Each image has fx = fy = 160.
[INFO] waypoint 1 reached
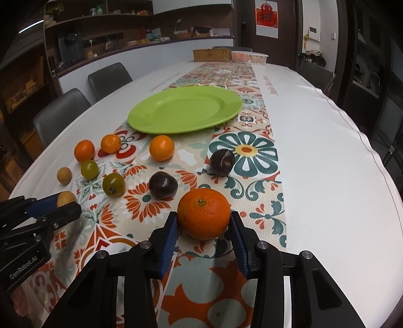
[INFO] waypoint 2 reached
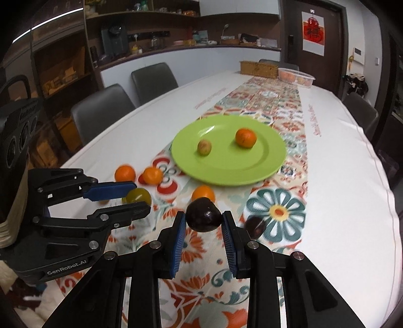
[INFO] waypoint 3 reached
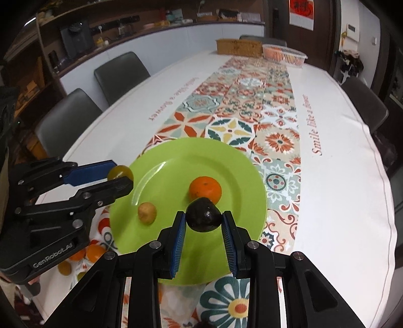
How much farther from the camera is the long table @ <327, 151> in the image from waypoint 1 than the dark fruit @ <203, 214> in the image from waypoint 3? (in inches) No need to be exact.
3 in.
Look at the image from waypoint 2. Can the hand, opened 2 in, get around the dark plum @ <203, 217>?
Yes.
